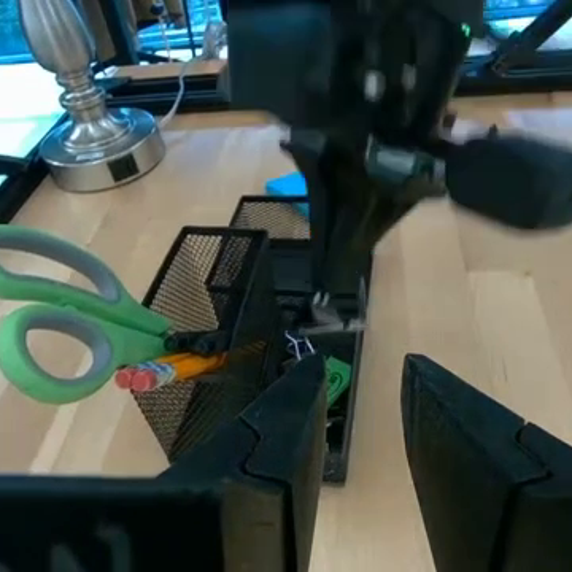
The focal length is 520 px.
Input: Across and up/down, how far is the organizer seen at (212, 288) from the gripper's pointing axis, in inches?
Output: left by 2.8 inches, then down by 2.1 inches
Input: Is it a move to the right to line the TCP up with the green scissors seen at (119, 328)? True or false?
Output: false
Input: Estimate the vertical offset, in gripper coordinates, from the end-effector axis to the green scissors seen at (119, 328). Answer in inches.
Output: down by 1.4 inches
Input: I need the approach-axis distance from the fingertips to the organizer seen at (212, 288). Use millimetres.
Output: 206 millimetres
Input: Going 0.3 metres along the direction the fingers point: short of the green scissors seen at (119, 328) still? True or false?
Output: false
